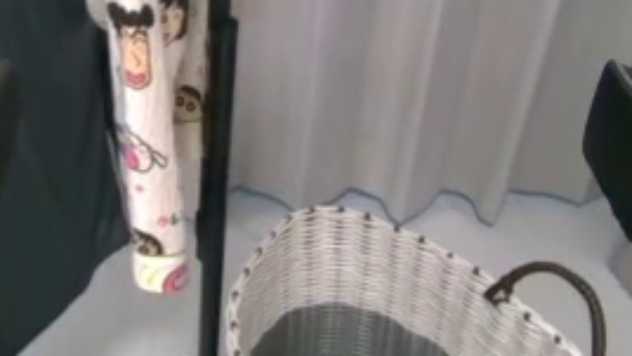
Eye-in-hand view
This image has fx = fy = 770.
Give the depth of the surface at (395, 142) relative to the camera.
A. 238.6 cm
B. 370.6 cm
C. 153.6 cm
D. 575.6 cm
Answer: C.
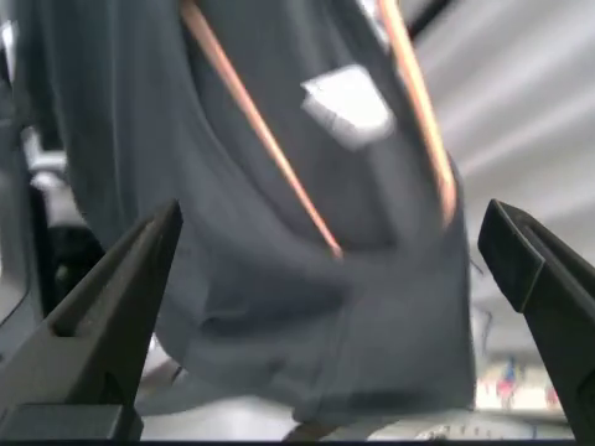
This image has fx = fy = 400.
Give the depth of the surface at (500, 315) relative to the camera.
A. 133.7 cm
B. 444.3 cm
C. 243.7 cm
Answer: A.
